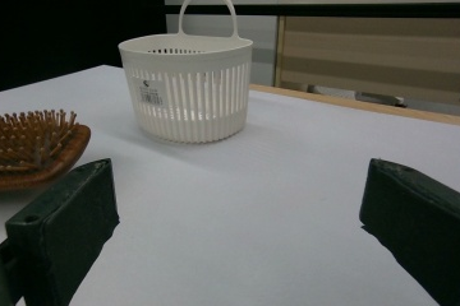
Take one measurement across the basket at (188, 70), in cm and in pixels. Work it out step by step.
Real size ~ 13.8 cm
Edges: (129, 87), (250, 58)
Size in the image = sqrt((250 - 129)**2 + (87 - 58)**2) = 124 px
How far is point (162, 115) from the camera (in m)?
0.305
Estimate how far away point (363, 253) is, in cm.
18.1
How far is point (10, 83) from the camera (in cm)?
123.8
